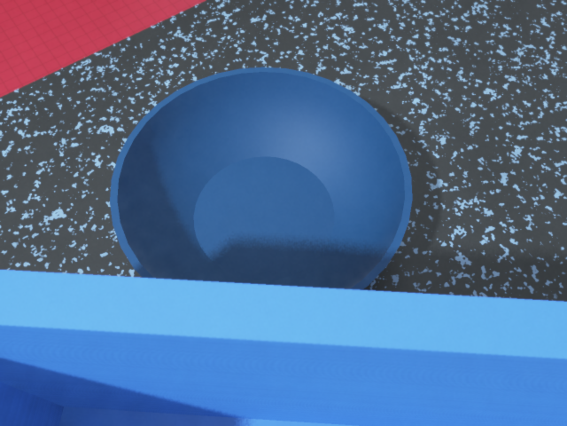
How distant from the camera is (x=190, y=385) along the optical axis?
0.139 metres

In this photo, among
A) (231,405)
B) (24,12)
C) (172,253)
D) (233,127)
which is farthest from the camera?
(24,12)

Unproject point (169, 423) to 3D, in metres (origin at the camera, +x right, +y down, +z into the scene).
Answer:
(-0.044, 0.081, 0.195)

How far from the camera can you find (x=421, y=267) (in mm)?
229

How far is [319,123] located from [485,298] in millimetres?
161

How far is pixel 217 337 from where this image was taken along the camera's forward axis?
93 mm

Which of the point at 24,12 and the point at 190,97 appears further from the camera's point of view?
the point at 24,12

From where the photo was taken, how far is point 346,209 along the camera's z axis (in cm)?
23.5

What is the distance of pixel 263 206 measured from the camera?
0.240 m

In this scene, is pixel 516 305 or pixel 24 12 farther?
pixel 24 12

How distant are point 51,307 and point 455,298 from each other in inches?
3.02

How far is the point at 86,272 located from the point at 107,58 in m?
0.133

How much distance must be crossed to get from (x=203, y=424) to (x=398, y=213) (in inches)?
4.43

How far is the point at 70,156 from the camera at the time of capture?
259mm

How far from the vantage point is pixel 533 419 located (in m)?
0.155

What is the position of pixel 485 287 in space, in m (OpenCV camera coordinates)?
(0.089, 0.033, 0.225)

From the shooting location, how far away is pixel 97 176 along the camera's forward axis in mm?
253

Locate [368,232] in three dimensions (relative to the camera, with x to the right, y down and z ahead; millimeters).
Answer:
(37, 9, 219)

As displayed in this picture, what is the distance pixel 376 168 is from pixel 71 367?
151 millimetres

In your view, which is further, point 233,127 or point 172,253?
point 233,127

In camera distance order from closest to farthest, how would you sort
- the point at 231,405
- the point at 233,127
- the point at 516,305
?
1. the point at 516,305
2. the point at 231,405
3. the point at 233,127

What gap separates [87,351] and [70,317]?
0.018m

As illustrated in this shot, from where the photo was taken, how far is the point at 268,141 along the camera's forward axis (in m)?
0.253
